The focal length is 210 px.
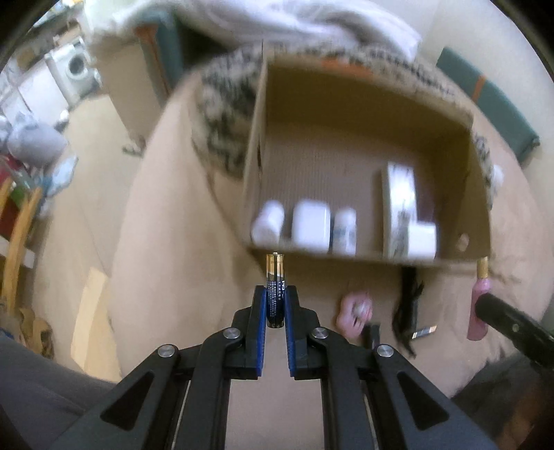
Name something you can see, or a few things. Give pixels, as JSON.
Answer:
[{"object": "cardboard box", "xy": [360, 255]}]

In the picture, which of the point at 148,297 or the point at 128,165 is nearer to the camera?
the point at 148,297

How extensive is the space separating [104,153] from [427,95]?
1467mm

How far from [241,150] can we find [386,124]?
0.658 feet

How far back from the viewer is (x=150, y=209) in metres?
0.25

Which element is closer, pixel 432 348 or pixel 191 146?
pixel 432 348

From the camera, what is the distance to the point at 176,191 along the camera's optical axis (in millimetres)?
256

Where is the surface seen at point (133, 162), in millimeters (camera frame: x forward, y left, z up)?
(868, 720, 373)

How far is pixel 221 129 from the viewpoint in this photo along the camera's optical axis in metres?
0.24

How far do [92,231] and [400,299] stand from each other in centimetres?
110.5

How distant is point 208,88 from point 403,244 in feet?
1.12

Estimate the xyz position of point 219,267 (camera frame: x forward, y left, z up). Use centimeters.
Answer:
(22.1, 5.9, -3.4)

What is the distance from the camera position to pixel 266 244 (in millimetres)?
152

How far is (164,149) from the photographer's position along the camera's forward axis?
0.952 feet

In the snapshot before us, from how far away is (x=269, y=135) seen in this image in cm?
26.3

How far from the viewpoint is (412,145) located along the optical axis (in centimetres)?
26.2

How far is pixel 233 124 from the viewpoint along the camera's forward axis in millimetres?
238

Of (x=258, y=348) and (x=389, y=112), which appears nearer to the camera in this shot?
(x=258, y=348)
